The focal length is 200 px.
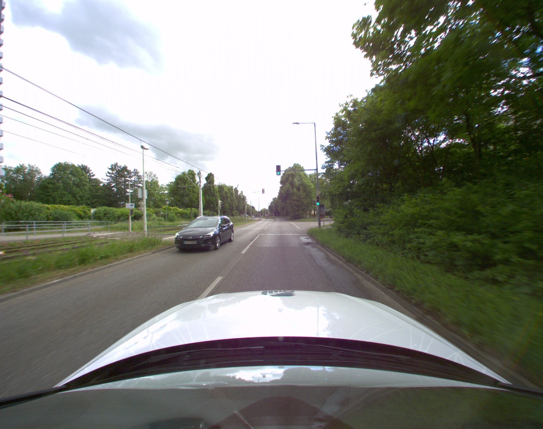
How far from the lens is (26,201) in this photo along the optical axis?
57.8 feet

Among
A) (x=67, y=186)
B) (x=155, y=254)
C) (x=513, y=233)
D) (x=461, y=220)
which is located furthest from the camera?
(x=67, y=186)

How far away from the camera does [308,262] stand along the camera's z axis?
6393 millimetres

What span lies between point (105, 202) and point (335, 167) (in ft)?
276

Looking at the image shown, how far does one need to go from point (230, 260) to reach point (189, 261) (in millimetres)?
1395

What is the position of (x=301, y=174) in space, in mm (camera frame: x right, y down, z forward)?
(7317, -10696, 57156)

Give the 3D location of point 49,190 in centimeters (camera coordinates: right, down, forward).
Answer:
(-6894, -701, 6202)

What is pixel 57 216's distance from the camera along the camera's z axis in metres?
19.7

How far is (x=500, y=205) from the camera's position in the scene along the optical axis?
12.8 feet

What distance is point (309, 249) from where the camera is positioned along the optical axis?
8810 millimetres

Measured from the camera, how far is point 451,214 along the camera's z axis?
4.65 meters

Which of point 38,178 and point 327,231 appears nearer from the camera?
point 327,231

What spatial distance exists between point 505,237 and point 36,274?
31.7 ft

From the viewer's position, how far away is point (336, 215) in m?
13.3

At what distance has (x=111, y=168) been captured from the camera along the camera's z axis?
7389cm

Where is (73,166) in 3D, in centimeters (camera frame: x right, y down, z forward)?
(-6776, -1570, 6819)

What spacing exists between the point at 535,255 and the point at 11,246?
20068mm

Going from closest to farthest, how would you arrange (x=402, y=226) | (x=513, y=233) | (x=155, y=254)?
(x=513, y=233), (x=402, y=226), (x=155, y=254)

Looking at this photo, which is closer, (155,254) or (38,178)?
(155,254)

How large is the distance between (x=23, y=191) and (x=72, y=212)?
7264 cm

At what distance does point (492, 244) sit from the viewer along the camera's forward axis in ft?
11.9

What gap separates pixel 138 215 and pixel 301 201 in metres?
36.9

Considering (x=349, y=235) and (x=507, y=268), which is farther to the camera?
(x=349, y=235)
